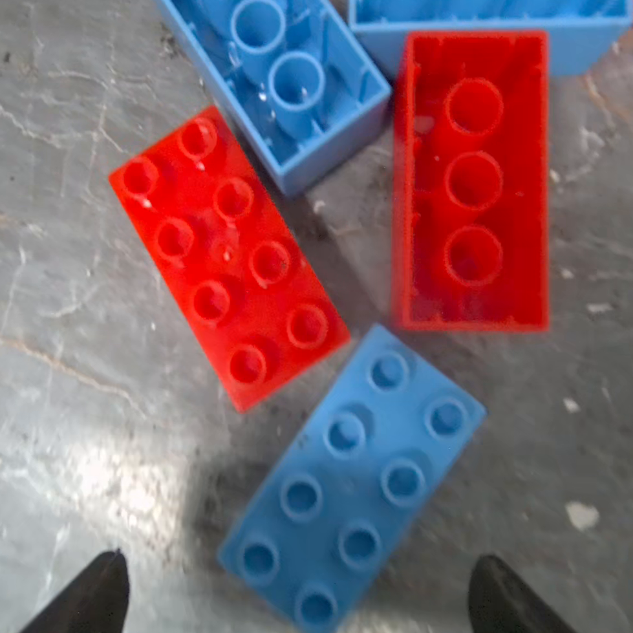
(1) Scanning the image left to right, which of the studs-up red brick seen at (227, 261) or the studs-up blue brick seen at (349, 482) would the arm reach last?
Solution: the studs-up blue brick
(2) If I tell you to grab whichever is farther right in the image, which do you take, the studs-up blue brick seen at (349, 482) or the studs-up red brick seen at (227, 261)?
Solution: the studs-up blue brick
